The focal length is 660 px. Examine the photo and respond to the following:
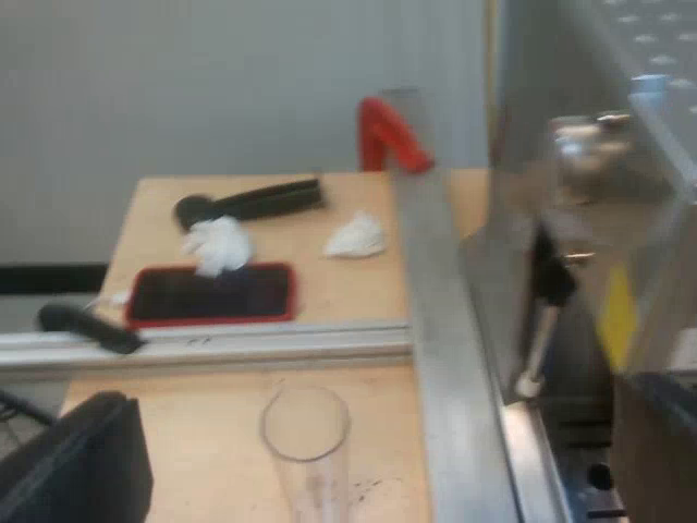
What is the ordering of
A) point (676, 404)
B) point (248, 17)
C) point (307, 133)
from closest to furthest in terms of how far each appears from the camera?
point (676, 404) → point (248, 17) → point (307, 133)

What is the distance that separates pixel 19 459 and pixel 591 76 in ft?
0.82

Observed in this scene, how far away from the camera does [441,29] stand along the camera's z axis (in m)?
0.95

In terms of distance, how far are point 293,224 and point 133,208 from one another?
0.558 ft

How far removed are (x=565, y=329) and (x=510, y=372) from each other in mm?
55

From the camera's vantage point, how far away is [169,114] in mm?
1081

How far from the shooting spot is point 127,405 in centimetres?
11.3

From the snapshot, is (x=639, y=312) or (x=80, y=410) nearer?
(x=80, y=410)

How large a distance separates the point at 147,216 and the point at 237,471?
1.019 ft

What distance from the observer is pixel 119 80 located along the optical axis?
1.04 m

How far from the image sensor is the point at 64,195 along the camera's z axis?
1211mm

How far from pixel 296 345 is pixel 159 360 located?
11.0 cm

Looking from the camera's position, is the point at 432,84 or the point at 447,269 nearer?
the point at 447,269

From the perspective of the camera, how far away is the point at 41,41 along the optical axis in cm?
100.7

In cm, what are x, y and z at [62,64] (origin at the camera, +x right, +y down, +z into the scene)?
(-45.5, -32.9, 102.8)

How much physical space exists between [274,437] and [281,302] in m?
0.20

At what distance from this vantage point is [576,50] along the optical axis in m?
0.29

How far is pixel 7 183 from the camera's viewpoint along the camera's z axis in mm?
1207

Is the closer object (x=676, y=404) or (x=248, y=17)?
(x=676, y=404)

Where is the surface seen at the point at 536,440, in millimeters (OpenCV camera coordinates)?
(117, 106, 434)

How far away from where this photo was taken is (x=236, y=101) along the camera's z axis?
1.06m

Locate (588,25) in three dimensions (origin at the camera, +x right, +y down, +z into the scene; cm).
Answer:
(9.6, -10.5, 27.8)

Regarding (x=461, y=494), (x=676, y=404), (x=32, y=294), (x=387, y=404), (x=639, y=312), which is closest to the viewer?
(x=676, y=404)
